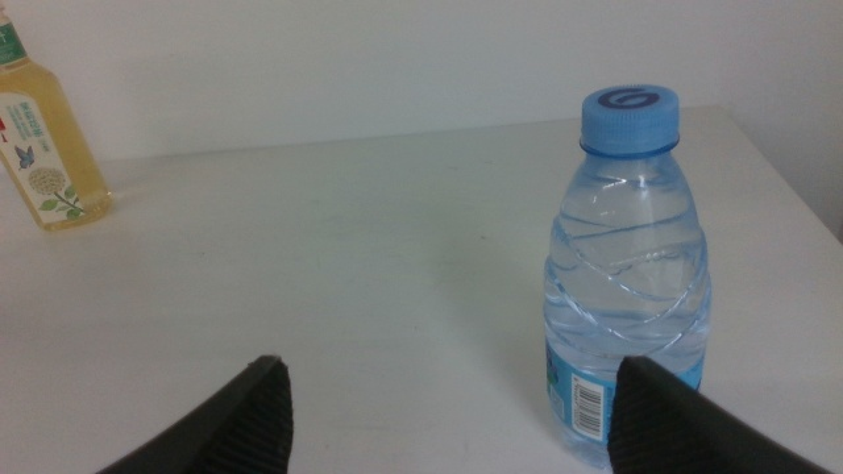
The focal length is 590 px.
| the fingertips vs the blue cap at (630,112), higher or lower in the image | lower |
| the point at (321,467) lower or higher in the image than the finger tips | lower |
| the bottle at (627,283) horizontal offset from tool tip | 6.4 cm to the right |
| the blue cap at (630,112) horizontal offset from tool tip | 5.8 cm to the right |
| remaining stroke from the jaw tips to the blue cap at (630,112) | 8.8 cm |
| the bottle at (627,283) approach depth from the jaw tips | 8.8 cm |
